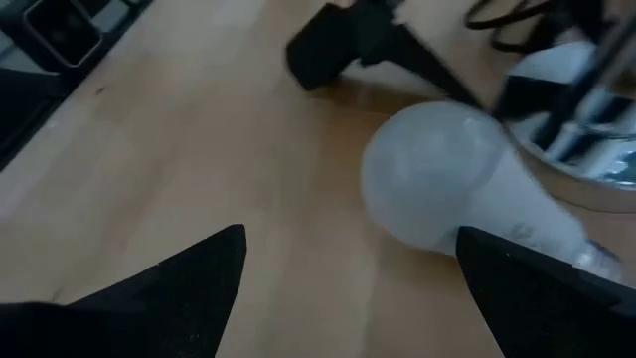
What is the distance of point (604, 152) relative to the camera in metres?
0.14

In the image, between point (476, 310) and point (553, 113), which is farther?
point (553, 113)

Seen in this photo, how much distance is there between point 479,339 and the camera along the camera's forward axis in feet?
0.41

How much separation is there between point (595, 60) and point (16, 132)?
0.34 meters

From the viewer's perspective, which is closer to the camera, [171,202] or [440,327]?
[440,327]

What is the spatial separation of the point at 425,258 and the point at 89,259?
168 mm

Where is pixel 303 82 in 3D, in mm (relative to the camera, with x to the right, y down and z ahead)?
(-9, -56, 184)

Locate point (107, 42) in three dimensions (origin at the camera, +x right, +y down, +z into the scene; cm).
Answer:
(-17.4, -11.4, 26.4)

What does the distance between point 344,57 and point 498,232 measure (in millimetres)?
115

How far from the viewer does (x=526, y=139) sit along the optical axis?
0.542 ft

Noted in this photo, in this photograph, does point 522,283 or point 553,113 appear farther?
point 553,113

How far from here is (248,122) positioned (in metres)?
0.20

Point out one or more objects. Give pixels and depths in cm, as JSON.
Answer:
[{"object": "white lightbulb", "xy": [447, 189], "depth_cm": 10.1}]

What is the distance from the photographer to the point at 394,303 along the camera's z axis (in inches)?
5.38

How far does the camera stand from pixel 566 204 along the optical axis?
151 millimetres

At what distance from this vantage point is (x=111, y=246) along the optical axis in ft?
0.55

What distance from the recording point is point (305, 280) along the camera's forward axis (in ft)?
0.48

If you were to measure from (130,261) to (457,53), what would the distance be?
23.0 centimetres
